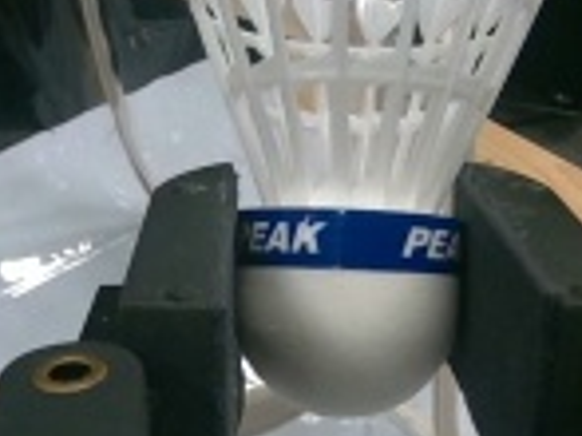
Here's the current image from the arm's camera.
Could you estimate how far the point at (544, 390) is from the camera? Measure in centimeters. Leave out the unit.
7.7
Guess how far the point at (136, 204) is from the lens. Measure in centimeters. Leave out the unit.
46.6
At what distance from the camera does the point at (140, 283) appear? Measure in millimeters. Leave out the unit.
80
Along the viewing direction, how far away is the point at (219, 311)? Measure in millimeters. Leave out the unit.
75
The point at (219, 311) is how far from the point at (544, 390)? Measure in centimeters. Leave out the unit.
3.0
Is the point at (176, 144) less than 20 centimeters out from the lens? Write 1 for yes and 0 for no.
0
